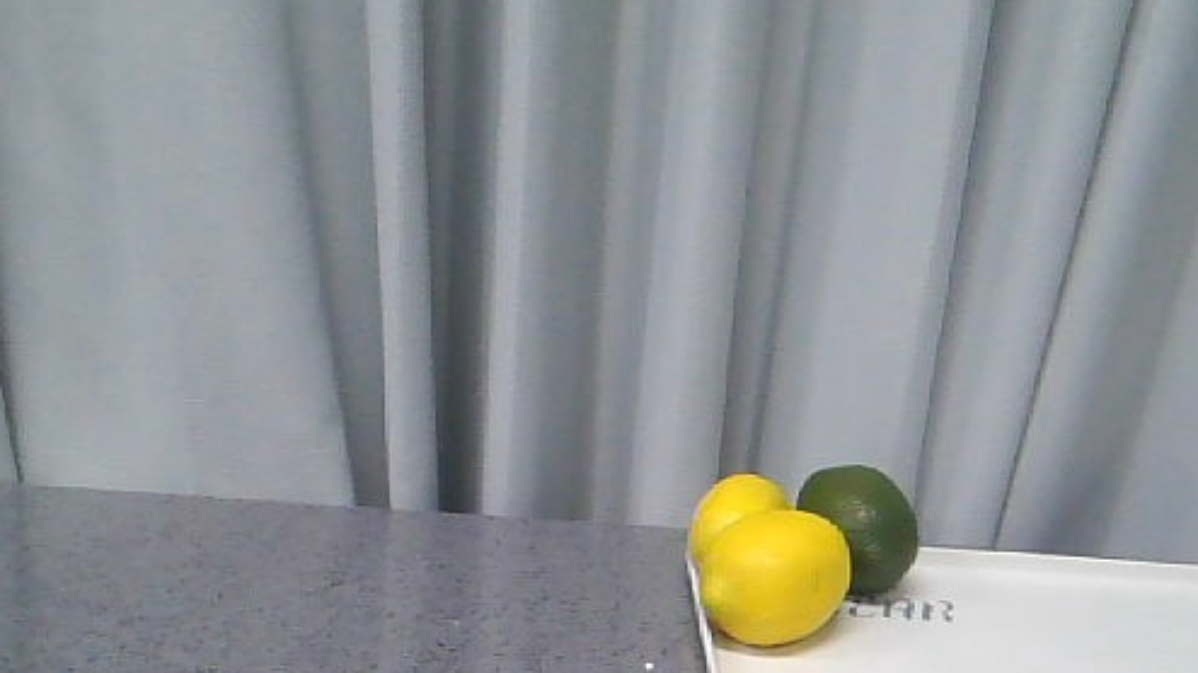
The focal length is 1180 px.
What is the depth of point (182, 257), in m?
0.674
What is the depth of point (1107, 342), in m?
0.745
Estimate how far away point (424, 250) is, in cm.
69.3
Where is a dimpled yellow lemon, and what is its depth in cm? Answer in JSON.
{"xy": [780, 567], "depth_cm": 54.7}
